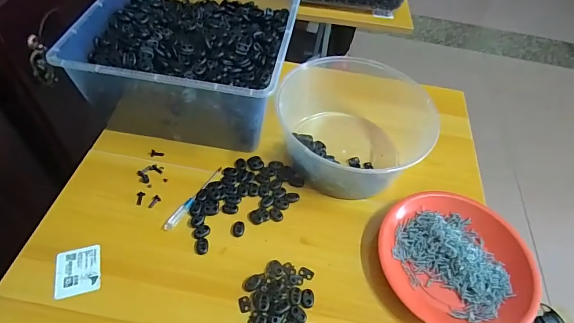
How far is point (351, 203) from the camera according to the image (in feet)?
1.76

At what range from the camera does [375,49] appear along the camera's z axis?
2039 mm

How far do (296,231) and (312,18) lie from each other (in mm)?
590

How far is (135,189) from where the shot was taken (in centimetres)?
52.8

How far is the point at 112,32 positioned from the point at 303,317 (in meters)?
0.50

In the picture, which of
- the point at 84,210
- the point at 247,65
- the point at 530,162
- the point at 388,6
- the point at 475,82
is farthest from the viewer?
the point at 475,82

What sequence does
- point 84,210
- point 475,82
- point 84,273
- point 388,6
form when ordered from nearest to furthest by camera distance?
point 84,273 → point 84,210 → point 388,6 → point 475,82

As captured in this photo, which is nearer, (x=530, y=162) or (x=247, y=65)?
(x=247, y=65)

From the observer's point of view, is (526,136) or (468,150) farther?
(526,136)

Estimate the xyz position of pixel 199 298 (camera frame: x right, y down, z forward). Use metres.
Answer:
(-0.103, 0.162, 0.446)

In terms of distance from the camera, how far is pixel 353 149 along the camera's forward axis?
24.08 inches

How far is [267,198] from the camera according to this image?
533 mm

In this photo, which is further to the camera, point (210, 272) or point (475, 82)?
point (475, 82)

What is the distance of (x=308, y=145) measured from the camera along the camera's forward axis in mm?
582

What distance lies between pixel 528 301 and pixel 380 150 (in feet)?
0.92

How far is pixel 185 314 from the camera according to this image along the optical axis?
433 millimetres

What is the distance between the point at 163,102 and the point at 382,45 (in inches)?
67.98

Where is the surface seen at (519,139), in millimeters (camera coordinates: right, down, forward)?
(909, -86, 1472)

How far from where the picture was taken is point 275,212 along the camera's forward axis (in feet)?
1.71

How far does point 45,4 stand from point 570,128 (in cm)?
172.6

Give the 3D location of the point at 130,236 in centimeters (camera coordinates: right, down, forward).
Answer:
(-20.2, 9.7, 48.5)

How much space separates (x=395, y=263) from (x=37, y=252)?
0.44 metres

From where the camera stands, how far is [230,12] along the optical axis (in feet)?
2.16
